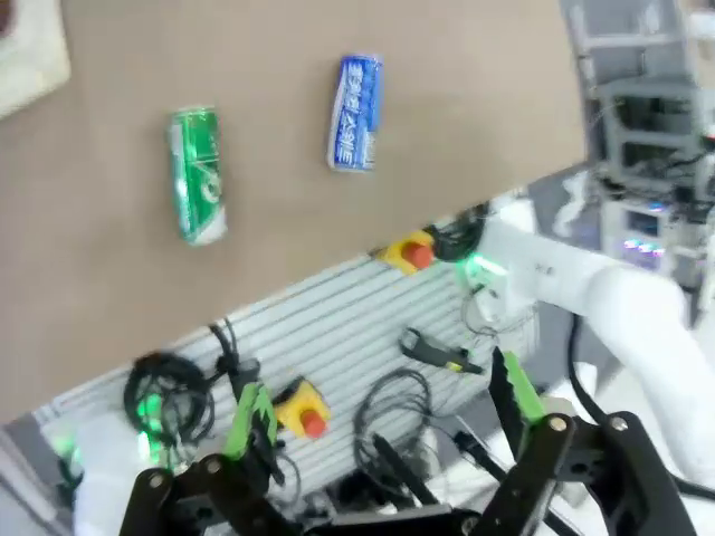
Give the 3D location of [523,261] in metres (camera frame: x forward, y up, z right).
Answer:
(0.694, 0.024, 0.297)

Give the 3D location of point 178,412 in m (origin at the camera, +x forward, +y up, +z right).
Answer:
(0.578, -0.219, -0.288)

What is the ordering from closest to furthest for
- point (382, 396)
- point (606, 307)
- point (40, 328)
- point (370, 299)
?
point (40, 328)
point (606, 307)
point (370, 299)
point (382, 396)

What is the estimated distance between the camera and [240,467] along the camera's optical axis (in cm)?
10.0

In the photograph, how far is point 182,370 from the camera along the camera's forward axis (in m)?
0.587

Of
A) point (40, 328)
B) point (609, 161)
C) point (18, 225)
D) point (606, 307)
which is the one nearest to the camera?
point (18, 225)

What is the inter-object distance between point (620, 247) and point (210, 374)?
2641 mm

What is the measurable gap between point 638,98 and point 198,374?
7.945 ft

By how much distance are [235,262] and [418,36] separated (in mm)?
381

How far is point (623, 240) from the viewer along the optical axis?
7.418 ft

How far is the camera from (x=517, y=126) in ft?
1.965

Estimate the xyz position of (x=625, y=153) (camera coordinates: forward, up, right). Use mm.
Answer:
(1985, 725, 1586)

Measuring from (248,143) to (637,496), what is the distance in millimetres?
450

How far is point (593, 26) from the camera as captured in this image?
193.4cm

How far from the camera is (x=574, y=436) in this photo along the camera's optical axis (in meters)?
0.092

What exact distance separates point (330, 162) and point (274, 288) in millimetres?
167

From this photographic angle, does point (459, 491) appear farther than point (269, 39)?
Yes

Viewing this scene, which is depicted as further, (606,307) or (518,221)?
(518,221)

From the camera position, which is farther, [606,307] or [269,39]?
[606,307]

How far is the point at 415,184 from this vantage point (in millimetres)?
541

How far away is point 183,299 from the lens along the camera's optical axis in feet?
1.450

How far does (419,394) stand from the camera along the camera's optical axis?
2.772 ft

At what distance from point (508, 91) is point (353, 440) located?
28.56 inches
